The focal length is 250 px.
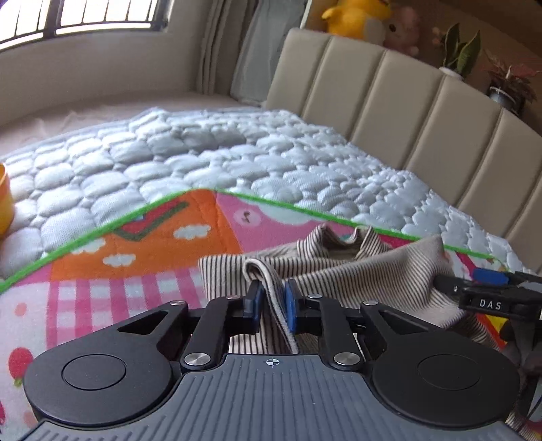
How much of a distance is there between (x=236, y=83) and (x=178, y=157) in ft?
4.01

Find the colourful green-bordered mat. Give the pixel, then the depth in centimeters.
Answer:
(135, 271), 19.4 centimeters

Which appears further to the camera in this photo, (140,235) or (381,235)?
(381,235)

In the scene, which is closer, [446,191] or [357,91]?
[446,191]

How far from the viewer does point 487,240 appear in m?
0.46

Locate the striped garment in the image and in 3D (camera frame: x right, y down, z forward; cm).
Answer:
[356,271], at (6.7, 3.8, 19.1)

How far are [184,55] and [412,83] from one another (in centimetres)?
124.2

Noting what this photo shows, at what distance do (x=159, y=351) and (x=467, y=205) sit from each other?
2.405 ft

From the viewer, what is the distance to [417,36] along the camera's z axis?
76.1 cm

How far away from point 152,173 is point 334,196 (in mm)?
274

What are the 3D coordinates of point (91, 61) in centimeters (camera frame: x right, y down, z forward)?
(-87.7, -79.2, 80.7)

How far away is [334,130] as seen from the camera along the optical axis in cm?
72.1

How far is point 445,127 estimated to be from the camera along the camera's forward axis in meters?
0.51

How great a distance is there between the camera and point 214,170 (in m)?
0.37

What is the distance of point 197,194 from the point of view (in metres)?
0.30

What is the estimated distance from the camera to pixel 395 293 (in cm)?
20.0

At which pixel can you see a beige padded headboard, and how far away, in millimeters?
[406,95], 552 millimeters

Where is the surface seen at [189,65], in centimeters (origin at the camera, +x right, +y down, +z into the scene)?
(-48.6, -93.2, 122.8)

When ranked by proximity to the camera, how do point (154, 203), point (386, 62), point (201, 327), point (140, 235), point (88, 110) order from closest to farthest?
1. point (201, 327)
2. point (140, 235)
3. point (154, 203)
4. point (386, 62)
5. point (88, 110)

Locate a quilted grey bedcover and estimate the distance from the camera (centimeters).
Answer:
(203, 159), 39.7 centimeters

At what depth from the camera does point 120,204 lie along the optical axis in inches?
10.26
